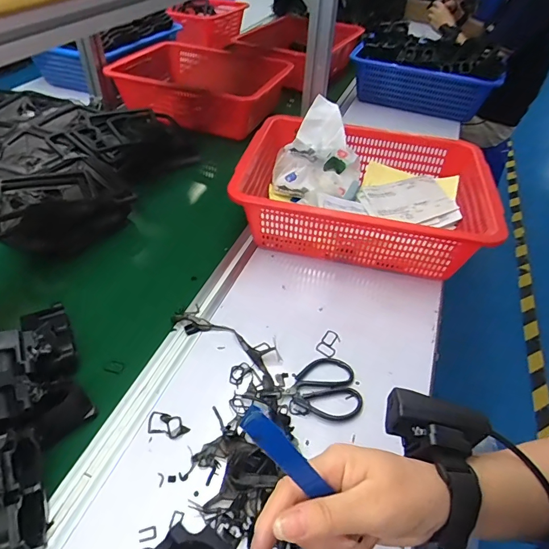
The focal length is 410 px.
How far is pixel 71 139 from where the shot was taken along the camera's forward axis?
0.83 meters

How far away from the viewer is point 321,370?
0.52m

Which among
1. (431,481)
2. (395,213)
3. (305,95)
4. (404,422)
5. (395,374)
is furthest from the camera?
(305,95)

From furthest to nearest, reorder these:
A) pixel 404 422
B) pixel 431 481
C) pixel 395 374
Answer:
pixel 395 374 → pixel 404 422 → pixel 431 481

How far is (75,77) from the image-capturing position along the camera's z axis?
1.04 metres

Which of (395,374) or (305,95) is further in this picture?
(305,95)

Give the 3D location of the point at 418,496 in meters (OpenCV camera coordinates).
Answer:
(0.089, 0.138, 0.256)

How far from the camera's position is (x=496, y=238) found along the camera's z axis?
21.31 inches

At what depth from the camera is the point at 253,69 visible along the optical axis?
1.11m

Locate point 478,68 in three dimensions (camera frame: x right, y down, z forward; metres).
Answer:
(0.508, -0.514, 1.031)

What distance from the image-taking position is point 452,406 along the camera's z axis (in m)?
0.31

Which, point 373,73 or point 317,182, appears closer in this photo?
point 317,182

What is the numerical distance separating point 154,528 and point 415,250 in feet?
1.54

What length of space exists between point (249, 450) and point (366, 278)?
1.105 ft

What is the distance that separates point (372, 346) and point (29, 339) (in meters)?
0.41

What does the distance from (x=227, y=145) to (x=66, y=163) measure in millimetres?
355

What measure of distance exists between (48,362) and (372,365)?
38.6 cm

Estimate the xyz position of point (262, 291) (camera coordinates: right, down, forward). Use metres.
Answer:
(-0.017, 0.026, 0.617)

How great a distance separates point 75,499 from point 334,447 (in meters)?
0.29

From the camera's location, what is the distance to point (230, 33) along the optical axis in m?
1.45

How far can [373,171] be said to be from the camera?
0.79 m

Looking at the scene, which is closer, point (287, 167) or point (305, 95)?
point (287, 167)

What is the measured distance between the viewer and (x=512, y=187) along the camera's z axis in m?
2.28
